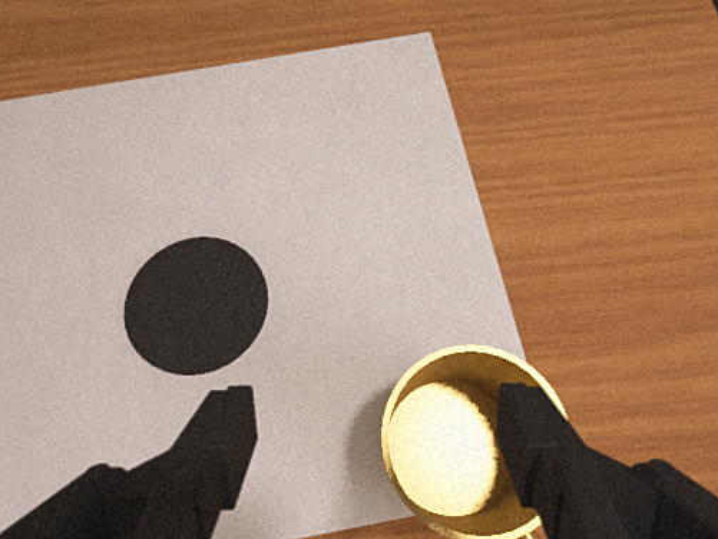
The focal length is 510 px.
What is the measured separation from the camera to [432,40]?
17.08 inches

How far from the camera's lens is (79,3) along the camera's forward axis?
0.467 metres

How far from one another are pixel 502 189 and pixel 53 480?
35.8 cm

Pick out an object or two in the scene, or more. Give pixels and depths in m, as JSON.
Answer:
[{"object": "mug", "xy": [465, 455], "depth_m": 0.312}, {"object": "coaster", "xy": [195, 306], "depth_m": 0.354}]

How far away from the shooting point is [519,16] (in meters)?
0.442

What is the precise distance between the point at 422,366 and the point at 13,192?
0.348 m

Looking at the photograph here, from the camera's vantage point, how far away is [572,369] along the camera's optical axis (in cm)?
33.4

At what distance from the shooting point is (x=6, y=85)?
1.434ft

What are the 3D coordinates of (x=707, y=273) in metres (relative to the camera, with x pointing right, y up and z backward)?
(0.242, -0.003, -0.353)

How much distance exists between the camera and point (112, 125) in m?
0.416

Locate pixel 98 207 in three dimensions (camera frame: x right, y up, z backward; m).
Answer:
(-0.196, 0.047, -0.389)

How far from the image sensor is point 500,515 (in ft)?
0.845

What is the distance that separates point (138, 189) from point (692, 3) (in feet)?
1.599

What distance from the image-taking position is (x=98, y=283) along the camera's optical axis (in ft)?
1.205
